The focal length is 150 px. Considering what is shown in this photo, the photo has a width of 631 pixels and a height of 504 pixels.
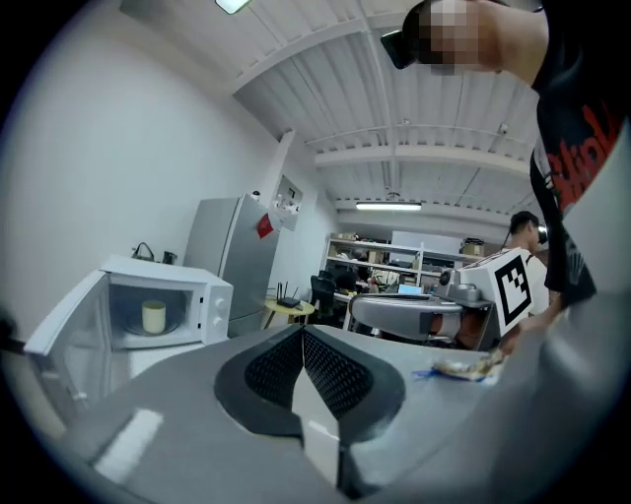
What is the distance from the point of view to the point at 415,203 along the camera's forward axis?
2193mm

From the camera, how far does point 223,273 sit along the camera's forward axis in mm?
818

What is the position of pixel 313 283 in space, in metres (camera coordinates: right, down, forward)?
(-0.072, 0.568, 2.458)

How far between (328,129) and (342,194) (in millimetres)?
1748

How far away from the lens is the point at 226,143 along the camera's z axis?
1189 mm

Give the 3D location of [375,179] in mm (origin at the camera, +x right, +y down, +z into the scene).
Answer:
(1069, -1313, 2496)

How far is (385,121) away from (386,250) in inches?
94.54

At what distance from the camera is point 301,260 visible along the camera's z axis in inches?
96.26

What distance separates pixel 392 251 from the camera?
2978mm

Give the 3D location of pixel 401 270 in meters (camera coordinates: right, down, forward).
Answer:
(1.598, 0.377, 2.582)

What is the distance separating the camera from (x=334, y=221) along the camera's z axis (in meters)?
3.771

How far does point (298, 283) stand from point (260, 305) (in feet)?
4.134

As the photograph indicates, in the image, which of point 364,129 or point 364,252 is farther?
point 364,252

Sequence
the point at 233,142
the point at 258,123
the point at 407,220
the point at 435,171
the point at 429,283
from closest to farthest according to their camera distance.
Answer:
the point at 233,142 < the point at 258,123 < the point at 435,171 < the point at 429,283 < the point at 407,220

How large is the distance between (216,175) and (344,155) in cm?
170.7

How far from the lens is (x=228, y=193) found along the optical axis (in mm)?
1345

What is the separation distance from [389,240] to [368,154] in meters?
3.010

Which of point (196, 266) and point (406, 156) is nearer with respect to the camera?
point (196, 266)

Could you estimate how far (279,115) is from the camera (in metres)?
1.526

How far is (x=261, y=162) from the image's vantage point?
1.631 metres

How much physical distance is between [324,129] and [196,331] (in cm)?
237.5

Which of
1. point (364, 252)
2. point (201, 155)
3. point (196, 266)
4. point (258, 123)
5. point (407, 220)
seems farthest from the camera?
point (364, 252)

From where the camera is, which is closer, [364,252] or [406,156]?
[406,156]
